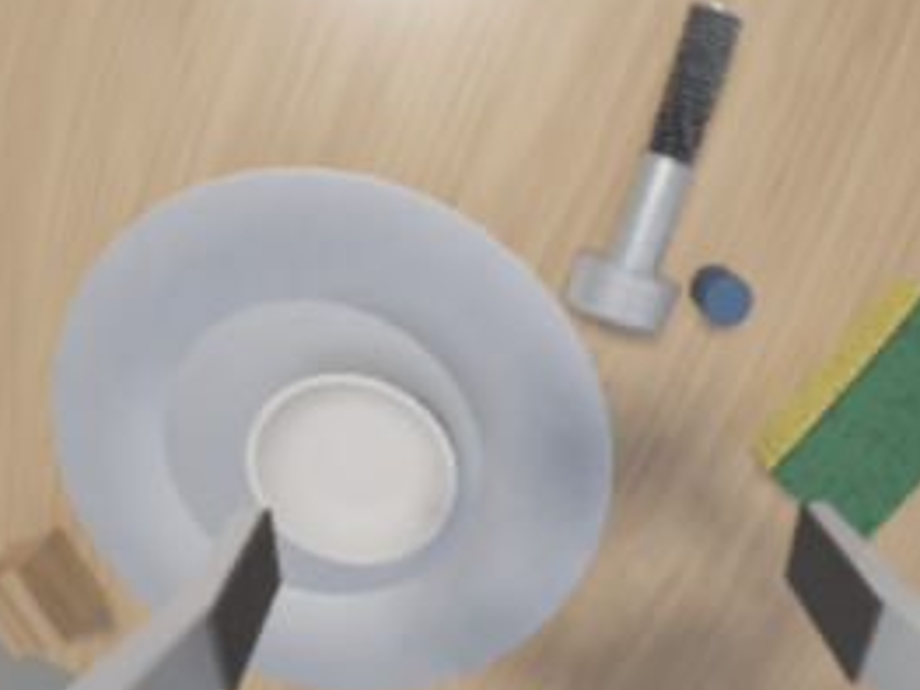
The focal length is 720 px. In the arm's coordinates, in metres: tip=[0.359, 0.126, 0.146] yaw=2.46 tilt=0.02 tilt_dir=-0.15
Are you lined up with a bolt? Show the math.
Bolt: pixel (659, 183)
Where the gripper would land: (518, 320)
Offset right in the image ≈ 0.043 m
Offset up in the image ≈ 0.049 m
Image right, in the arm's axes = (cos(yaw), sin(yaw)) = (cos(2.46), sin(2.46)) = (-0.777, 0.630)
Image up, in the arm's axes = (-sin(yaw), cos(yaw)) = (-0.630, -0.777)
Move = offset right × image right + offset up × image up = 0.043 × (-0.777, 0.630) + 0.049 × (-0.630, -0.777) = (-0.064, -0.011) m
New position = tip + move = (0.359, 0.126) + (-0.064, -0.011) = (0.295, 0.115) m
Length of the move = √((-0.064)² + (-0.011)²) = 0.065 m
Lined up (within 0.02 m)? 0.065 ≥ 0.02, so no
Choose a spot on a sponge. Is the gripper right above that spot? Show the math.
Sponge: pixel (879, 408)
Where the gripper would land: (518, 320)
Offset right in the image ≈ 0.134 m
Offset up in the image ≈ -0.027 m
Image right, in the arm's axes = (cos(yaw), sin(yaw)) = (cos(2.46), sin(2.46)) = (-0.777, 0.630)
Image up, in the arm's axes = (-sin(yaw), cos(yaw)) = (-0.630, -0.777)
Move = offset right × image right + offset up × image up = 0.134 × (-0.777, 0.630) + (-0.027) × (-0.630, -0.777) = (-0.087, 0.105) m
New position = tip + move = (0.359, 0.126) + (-0.087, 0.105) = (0.272, 0.231) m
Length of the move = √((-0.087)² + 0.105²) = 0.136 m
Lined up (within 0.02 m)? 0.136 ≥ 0.02, so no
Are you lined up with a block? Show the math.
Block: pixel (36, 593)
Where the gripper would land: (518, 320)
Offset right in the image ≈ -0.205 m
Offset up in the image ≈ -0.123 m
Image right, in the arm's axes = (cos(yaw), sin(yaw)) = (cos(2.46), sin(2.46)) = (-0.777, 0.630)
Image up, in the arm's axes = (-sin(yaw), cos(yaw)) = (-0.630, -0.777)
Move = offset right × image right + offset up × image up = -0.205 × (-0.777, 0.630) + (-0.123) × (-0.630, -0.777) = (0.237, -0.034) m
New position = tip + move = (0.359, 0.126) + (0.237, -0.034) = (0.596, 0.092) m
Length of the move = √(0.237² + (-0.034)²) = 0.239 m
Lined up (within 0.02 m)? 0.239 ≥ 0.02, so no
